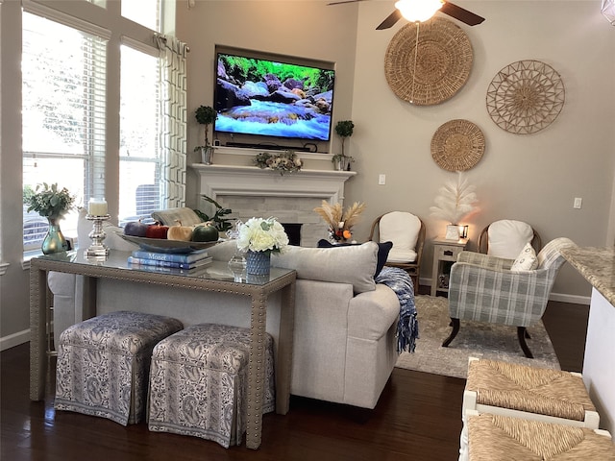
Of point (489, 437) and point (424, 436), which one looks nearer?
point (489, 437)

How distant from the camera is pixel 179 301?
10.6ft

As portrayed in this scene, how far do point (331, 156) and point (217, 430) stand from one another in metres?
4.53

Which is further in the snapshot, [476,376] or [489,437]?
[476,376]

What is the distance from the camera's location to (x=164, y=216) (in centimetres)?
489

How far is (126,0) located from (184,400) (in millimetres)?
3862

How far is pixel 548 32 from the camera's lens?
6023mm

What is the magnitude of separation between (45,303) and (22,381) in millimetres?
588

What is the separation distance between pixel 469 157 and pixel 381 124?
1.13m

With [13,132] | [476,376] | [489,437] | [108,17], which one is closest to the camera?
[489,437]

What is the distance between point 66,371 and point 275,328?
1.14m

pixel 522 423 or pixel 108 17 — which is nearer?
pixel 522 423

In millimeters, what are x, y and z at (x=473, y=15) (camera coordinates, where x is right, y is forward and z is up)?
(1110, 3633, 1438)

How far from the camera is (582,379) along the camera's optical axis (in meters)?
2.20

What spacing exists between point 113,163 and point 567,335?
430 centimetres

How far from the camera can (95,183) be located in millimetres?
4613

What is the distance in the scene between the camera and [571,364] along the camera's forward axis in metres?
4.09

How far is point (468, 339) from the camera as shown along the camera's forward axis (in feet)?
14.9

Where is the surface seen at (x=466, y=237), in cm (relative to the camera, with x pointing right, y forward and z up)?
(184, 628, -8)

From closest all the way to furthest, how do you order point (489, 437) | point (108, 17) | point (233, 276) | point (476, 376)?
point (489, 437) < point (476, 376) < point (233, 276) < point (108, 17)

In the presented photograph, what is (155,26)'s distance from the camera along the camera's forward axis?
5.42m

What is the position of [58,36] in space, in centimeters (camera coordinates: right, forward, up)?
(-188, 410, 146)

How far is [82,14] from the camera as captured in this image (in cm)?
425
